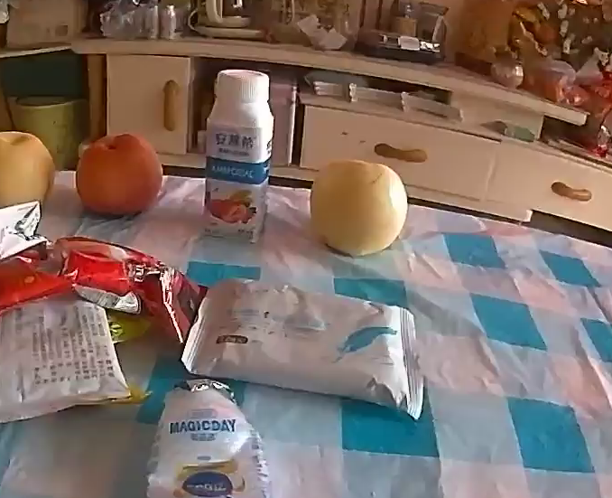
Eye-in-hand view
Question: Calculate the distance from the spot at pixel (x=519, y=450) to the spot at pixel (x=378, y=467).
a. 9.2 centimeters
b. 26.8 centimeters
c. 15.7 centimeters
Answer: a

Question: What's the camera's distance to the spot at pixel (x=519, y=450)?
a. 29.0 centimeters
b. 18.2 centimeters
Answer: a

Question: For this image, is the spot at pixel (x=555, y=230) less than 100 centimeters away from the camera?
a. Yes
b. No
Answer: b

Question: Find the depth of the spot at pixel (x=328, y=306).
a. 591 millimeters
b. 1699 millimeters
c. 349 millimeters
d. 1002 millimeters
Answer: c

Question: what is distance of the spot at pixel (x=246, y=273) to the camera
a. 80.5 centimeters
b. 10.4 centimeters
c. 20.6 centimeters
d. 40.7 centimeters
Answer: d

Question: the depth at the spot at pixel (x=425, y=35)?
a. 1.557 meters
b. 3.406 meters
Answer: a

